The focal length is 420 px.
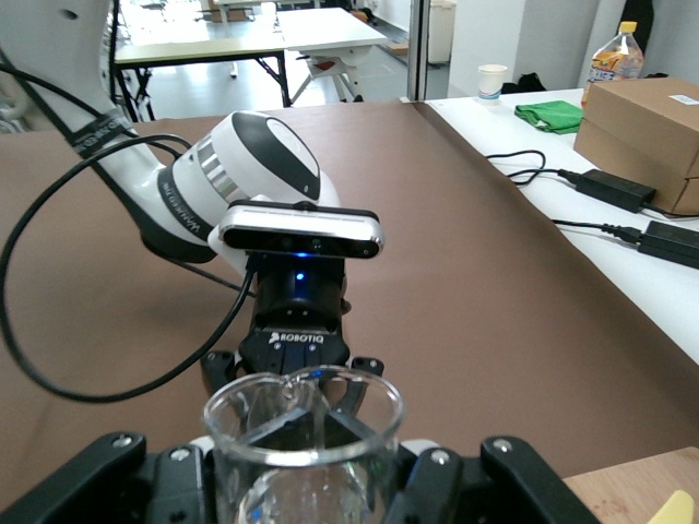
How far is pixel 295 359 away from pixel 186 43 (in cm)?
223.5

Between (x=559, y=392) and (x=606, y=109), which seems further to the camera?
(x=606, y=109)

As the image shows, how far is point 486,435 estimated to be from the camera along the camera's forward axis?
1.192 ft

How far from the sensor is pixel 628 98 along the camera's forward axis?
71.0 cm

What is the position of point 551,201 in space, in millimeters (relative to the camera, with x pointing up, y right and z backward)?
(103, 328, -696)

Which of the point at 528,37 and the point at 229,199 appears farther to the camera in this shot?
the point at 528,37

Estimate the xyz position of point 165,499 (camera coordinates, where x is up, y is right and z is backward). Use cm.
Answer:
(-5.2, -4.2, -9.3)

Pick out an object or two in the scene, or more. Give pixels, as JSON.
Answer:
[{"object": "clear glass beaker", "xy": [303, 438]}]

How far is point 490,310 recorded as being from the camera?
48.8 cm

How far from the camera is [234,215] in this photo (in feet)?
0.796

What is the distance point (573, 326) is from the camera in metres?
0.463

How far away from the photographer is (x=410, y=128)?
38.53 inches

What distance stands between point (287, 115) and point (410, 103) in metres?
0.330

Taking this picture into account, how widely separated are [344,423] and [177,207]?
0.911 ft

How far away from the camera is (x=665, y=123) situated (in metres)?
0.633

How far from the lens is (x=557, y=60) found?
234.3 centimetres

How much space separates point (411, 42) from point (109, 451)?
1161 mm

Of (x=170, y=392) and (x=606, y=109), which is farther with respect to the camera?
(x=606, y=109)
